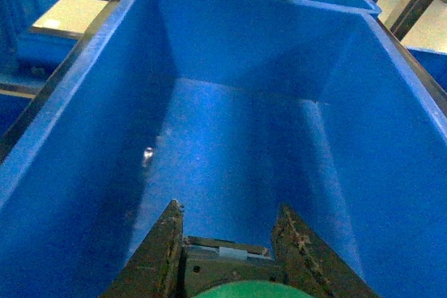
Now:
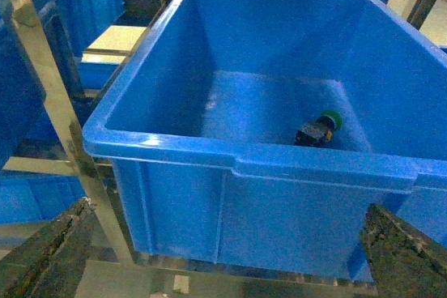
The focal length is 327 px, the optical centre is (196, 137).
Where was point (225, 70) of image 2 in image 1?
[188, 78]
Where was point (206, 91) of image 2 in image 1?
[162, 108]
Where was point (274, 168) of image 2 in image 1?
out of view
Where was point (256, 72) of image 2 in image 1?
[223, 83]
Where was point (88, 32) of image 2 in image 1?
[28, 11]
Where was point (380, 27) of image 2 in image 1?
[371, 57]
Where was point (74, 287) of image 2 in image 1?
on the gripper
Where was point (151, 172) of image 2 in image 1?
out of view
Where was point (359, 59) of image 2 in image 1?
[342, 86]
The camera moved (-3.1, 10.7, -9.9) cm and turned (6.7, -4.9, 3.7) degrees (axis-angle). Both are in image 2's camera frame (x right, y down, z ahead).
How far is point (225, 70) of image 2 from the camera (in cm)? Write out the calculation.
Match in image 1: (188, 78)
Lens distortion: small
With the camera's turn undone = (188, 78) rotated by (-6.7, 4.9, -3.7) degrees = (213, 117)
Parallax in y = 117 - 70 = 47 px
Pixels from centre = 117 - 137 = -20 px
Depth = (focal length × move down - pixels from centre × move ahead) / parallax = (327 × 10.7 - (-20) × (-9.9)) / 47 = (3498.9 - 198) / 47 = 3300.9 / 47 = 70.2 cm
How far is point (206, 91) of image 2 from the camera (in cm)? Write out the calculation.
Match in image 1: (162, 108)
Lens distortion: small
With the camera's turn undone = (162, 108) rotated by (-6.7, 4.9, -3.7) degrees = (190, 148)
Parallax in y = 148 - 91 = 57 px
Pixels from centre = 148 - 137 = 11 px
Depth = (focal length × move down - pixels from centre × move ahead) / parallax = (327 × 10.7 - 11 × (-9.9)) / 57 = (3498.9 - (-108.9)) / 57 = 3607.8 / 57 = 63.3 cm
